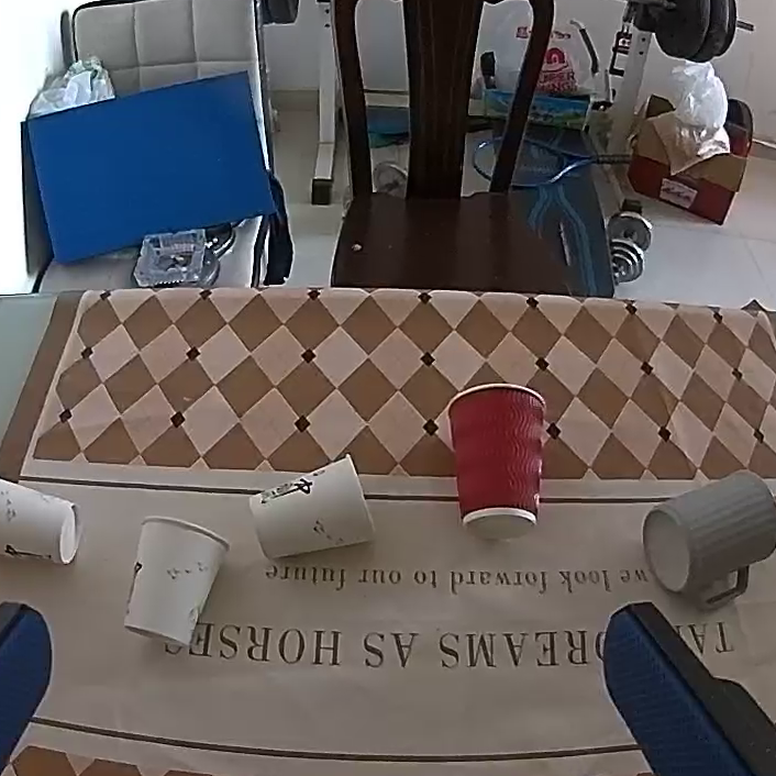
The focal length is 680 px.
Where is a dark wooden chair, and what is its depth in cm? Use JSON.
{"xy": [445, 128], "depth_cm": 128.4}
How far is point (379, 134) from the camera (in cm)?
223.9
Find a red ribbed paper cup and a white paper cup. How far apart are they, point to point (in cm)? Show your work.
Red ribbed paper cup: pixel (497, 457), depth: about 54.1 cm
White paper cup: pixel (313, 507), depth: about 53.0 cm
Gap in the image plane: about 15.5 cm
Depth gap = 54.1 - 53.0 = 1.1 cm
Total distance = sqrt(gap in the image plane^2 + depth gap^2) = sqrt(15.5^2 + 1.1^2) = 15.5 cm
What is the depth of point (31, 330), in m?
0.743
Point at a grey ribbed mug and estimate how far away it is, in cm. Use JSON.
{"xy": [714, 540], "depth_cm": 47.5}
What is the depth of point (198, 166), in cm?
123.2
